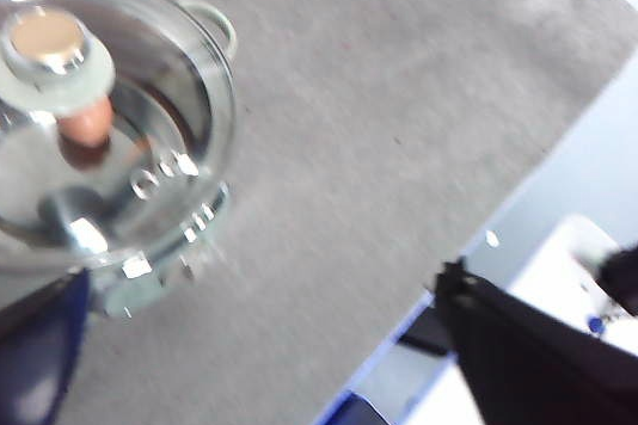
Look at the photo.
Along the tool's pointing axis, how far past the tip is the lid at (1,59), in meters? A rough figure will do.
Approx. 0.19 meters.
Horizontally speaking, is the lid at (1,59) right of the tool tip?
No.
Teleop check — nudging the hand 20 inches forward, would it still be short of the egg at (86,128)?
No.
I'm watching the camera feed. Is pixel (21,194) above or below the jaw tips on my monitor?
Above.
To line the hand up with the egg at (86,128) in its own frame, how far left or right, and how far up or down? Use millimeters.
119 millimeters to the left; 27 millimeters down.
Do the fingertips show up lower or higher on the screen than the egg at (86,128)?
Lower.
